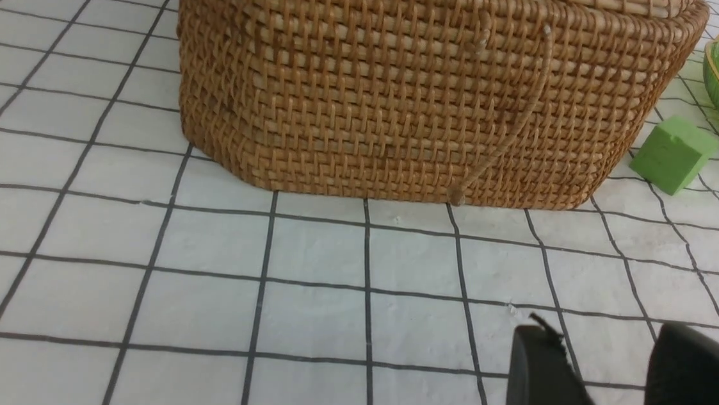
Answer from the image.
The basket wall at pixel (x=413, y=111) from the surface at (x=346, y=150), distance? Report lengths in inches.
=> 1.6
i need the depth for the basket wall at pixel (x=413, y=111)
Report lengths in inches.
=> 11.2
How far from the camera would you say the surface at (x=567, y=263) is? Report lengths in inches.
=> 12.4
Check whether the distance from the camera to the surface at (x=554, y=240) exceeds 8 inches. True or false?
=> true
